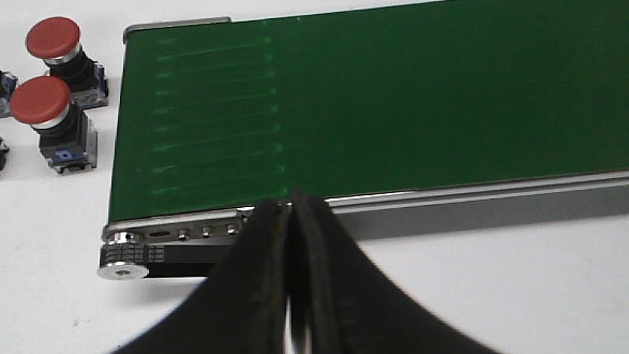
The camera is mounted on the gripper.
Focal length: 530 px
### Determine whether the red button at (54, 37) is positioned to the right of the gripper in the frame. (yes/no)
no

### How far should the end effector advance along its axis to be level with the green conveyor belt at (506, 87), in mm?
235 millimetres

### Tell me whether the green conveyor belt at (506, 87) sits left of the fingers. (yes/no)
no

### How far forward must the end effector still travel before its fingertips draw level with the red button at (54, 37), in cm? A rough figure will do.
28 centimetres

